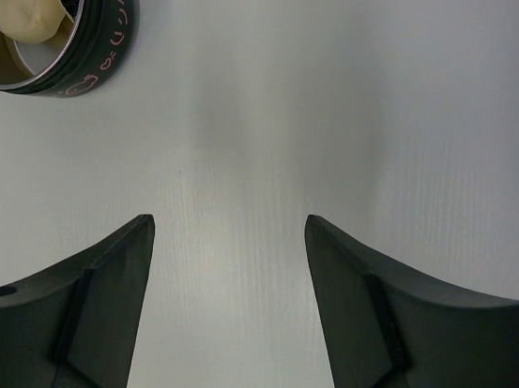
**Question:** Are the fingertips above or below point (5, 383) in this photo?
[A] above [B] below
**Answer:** [A] above

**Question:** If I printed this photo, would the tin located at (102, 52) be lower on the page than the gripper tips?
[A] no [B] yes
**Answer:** [A] no

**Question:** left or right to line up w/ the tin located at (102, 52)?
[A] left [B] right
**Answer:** [A] left

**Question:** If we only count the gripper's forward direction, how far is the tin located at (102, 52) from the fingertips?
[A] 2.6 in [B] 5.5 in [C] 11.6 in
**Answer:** [B] 5.5 in

